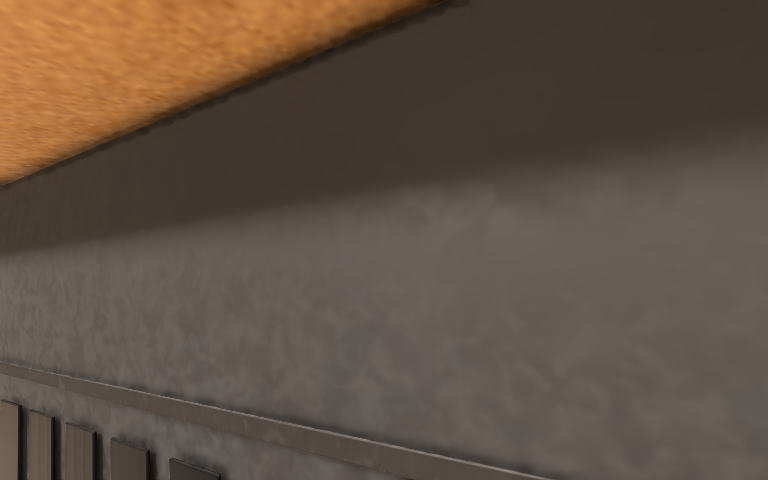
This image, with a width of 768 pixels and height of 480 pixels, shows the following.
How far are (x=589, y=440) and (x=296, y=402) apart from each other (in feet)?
1.079

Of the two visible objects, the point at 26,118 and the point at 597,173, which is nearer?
the point at 597,173

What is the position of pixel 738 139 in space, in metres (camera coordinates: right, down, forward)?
(0.262, -0.074, 0.267)

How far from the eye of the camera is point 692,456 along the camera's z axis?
27.4 cm

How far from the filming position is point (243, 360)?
0.513 meters

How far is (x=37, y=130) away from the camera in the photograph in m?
0.699

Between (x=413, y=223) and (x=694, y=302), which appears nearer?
(x=694, y=302)

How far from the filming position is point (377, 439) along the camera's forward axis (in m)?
0.405

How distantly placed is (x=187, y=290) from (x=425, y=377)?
41.6 centimetres

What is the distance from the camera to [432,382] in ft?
1.233

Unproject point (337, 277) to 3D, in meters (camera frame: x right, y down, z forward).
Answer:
(-0.056, 0.046, 0.439)

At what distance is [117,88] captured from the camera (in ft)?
1.846

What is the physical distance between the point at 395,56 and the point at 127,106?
50.3cm

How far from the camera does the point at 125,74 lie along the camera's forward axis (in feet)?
1.724

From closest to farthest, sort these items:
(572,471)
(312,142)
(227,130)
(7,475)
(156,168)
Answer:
(572,471) → (312,142) → (227,130) → (156,168) → (7,475)

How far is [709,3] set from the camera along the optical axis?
0.278 meters

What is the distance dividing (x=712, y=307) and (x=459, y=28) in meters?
0.334

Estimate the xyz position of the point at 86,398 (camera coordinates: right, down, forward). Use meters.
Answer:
(-0.600, 0.319, 0.728)

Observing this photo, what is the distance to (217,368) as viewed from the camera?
1.769 ft

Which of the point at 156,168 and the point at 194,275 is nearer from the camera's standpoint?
the point at 194,275

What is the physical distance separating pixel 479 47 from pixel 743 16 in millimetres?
198

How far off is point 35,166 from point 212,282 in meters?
0.757

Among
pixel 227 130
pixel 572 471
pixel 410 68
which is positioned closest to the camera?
pixel 572 471
